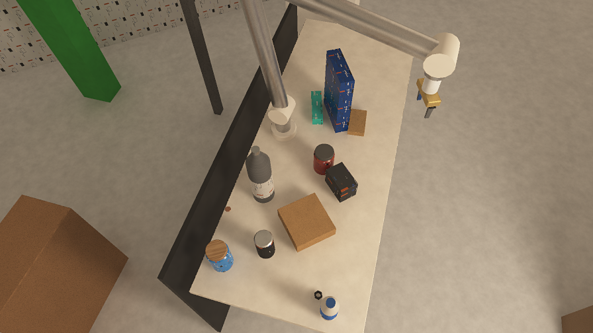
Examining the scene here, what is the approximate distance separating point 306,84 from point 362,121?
35.7 centimetres

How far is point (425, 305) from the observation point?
214.9cm

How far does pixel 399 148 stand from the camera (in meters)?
2.73

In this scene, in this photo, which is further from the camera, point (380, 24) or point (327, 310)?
point (327, 310)

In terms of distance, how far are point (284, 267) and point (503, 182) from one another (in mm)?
1871

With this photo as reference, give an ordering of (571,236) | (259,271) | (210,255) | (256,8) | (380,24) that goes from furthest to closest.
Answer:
(571,236)
(259,271)
(210,255)
(256,8)
(380,24)

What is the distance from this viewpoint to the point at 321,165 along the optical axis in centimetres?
152.2

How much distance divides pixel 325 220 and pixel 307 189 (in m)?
0.18

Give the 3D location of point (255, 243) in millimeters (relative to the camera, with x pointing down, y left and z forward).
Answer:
(264, 139, 1309)

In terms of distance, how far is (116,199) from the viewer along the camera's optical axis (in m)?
2.55

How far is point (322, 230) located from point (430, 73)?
65.1 centimetres

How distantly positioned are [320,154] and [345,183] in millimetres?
147

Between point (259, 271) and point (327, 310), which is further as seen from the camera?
point (259, 271)

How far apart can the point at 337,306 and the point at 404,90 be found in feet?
3.60

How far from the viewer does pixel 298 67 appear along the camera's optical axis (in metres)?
1.93

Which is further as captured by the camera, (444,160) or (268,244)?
(444,160)

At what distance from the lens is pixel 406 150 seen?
2720mm

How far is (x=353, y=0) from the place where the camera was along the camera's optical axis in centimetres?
228.7

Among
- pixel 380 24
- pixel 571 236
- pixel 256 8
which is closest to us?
pixel 380 24

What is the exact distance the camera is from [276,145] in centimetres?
167.8

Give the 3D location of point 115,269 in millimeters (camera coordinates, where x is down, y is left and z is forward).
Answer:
(596, 1048, 2216)

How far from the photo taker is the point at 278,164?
162.2 centimetres

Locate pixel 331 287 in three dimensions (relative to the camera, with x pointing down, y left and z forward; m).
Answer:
(0.424, -0.122, 1.343)
